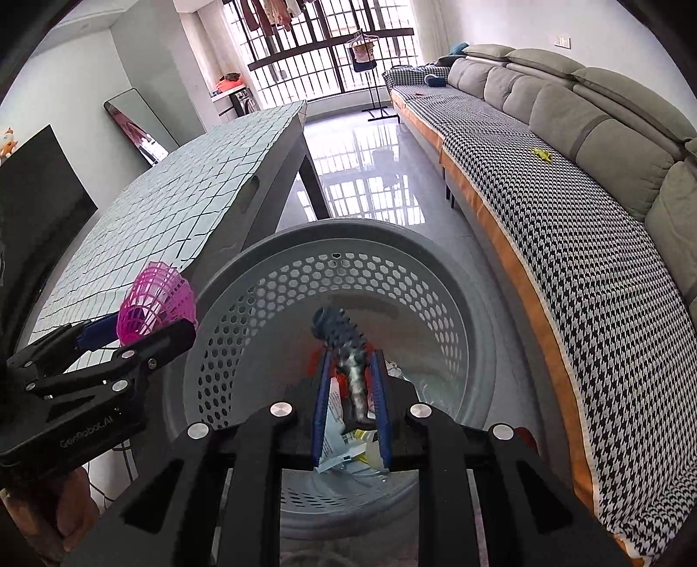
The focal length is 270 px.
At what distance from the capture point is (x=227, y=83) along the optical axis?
2.221 meters

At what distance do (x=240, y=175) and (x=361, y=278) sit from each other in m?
0.243

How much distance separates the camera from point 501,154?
759mm

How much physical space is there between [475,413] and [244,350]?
0.828ft

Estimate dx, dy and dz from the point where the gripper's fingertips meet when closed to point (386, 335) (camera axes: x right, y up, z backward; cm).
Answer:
(4.5, -1.0, -20.3)

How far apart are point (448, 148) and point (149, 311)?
44.36 inches

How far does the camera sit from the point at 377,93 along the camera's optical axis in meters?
2.763

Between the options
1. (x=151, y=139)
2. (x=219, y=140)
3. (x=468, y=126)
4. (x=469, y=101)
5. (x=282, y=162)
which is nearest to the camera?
(x=282, y=162)

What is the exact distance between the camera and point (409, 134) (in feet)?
6.968

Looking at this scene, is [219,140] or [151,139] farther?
[151,139]

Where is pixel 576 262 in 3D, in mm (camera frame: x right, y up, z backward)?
(507, 79, -437)

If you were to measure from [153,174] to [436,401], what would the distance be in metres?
1.059

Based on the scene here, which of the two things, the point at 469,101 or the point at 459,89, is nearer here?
the point at 469,101

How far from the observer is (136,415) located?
6.9 centimetres

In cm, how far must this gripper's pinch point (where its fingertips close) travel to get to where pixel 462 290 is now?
9.6

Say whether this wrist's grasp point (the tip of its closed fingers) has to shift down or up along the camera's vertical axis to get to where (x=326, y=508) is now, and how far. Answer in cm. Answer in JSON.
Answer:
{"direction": "down", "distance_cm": 9.3}

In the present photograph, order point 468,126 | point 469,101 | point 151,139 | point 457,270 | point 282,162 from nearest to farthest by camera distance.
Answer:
point 457,270, point 282,162, point 468,126, point 469,101, point 151,139

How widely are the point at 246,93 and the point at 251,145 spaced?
10.572 feet

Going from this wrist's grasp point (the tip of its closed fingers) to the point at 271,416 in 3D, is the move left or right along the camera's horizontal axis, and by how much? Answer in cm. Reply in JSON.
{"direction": "left", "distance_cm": 2.5}

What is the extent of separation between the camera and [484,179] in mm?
701

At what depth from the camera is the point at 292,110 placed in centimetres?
59.9

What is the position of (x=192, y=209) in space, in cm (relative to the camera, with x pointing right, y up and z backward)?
(-22.3, 12.6, -31.9)

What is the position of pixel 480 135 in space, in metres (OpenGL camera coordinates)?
(0.556, 0.690, -0.890)

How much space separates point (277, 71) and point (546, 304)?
4.065 m

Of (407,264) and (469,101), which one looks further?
(469,101)

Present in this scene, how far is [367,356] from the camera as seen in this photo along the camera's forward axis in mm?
126

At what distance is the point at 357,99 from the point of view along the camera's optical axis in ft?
9.337
